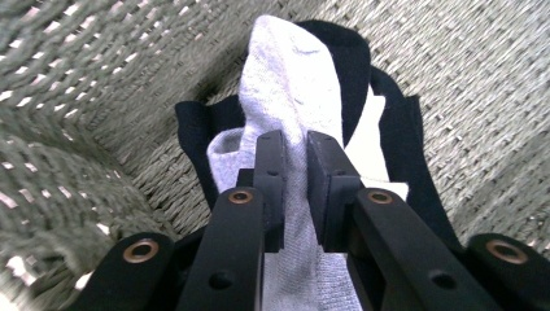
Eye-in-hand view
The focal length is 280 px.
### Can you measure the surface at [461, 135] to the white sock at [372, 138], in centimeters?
~7.8 centimeters.

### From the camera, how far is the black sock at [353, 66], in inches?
~6.1 inches.

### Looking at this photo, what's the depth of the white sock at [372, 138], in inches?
~6.4 inches.

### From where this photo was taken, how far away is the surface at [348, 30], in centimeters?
~16.8 centimeters.

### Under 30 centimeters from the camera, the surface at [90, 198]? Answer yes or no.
Yes.

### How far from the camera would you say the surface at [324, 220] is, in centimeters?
~8.4 centimeters.

